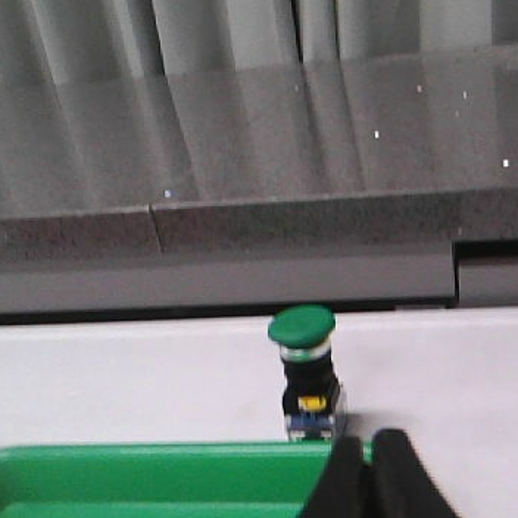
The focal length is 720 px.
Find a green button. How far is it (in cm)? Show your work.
Position in the image: (303, 325)
Edges: (270, 326), (334, 326)
Size in pixels = 334 - 270 = 64 px
Actual size ≈ 3.6 cm
Depth = focal length · actual size / size in pixels = 720 · 3.6 / 64 = 40.5 cm
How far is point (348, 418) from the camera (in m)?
0.451
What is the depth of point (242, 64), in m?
1.188
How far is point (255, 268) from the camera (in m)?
0.573
